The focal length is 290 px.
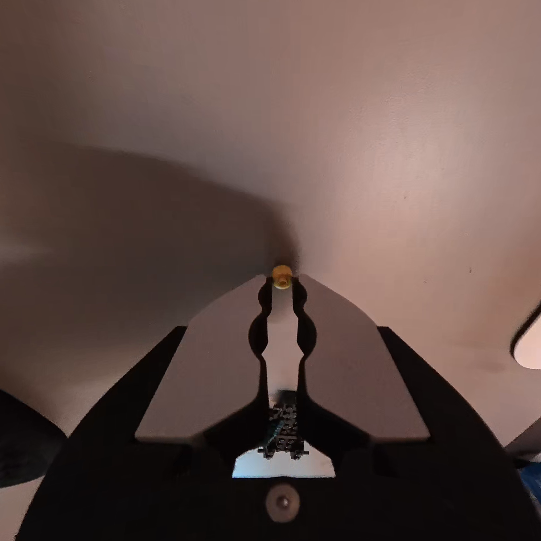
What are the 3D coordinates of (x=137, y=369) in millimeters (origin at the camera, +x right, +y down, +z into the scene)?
(-36, 28, 79)

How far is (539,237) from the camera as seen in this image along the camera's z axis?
14.0 centimetres

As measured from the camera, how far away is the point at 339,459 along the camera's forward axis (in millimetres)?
66

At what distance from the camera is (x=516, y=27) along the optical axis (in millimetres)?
100

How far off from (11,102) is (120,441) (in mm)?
119

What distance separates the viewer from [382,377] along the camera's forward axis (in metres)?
0.074

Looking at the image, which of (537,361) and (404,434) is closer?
(404,434)

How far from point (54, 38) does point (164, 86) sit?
3.3 centimetres

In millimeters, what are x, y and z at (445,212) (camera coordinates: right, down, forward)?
(80, -25, 133)

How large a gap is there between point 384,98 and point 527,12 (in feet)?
0.154

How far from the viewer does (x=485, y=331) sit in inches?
6.84

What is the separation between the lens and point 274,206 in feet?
0.428

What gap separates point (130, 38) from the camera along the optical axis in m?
0.102

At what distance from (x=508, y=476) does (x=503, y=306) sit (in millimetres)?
145

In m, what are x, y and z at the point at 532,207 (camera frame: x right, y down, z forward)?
(0.121, -0.028, 0.132)

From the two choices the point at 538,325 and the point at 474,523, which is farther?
the point at 538,325

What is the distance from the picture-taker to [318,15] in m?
0.099

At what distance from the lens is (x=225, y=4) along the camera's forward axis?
9.8 cm

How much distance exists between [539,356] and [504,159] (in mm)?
147
